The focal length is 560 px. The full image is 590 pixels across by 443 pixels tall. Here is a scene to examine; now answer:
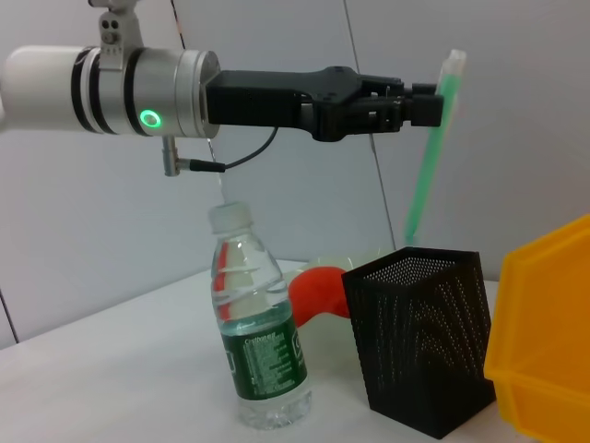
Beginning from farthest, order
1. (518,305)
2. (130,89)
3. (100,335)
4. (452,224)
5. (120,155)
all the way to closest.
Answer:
(120,155), (100,335), (452,224), (130,89), (518,305)

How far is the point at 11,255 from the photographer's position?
0.869 m

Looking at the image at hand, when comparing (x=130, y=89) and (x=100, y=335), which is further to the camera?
(x=100, y=335)

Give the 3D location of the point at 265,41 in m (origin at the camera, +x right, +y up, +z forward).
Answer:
(-0.054, 0.271, 0.842)

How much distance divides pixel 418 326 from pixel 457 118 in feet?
1.088

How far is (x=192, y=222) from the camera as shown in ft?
3.410

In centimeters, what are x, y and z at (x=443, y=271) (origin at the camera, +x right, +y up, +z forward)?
(9.6, -3.3, 37.6)

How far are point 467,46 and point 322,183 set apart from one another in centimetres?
31.6

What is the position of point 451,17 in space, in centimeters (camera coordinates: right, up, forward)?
(15.9, 21.6, 59.5)

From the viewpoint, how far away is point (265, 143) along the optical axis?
92.4cm

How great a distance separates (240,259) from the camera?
423mm

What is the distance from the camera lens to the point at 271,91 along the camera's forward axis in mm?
412

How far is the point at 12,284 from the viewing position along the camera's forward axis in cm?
87.2

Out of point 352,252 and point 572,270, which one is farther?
point 352,252

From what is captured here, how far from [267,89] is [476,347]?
0.239 metres

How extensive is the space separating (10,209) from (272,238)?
418mm

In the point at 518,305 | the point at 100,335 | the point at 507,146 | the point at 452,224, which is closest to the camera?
the point at 518,305

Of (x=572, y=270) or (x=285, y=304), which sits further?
(x=285, y=304)

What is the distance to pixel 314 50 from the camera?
76.7 centimetres

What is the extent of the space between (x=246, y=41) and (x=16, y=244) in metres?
0.476

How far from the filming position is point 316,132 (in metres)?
0.414

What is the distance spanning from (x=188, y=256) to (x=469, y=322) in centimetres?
72.2

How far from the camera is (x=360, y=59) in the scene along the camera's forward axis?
0.709 metres
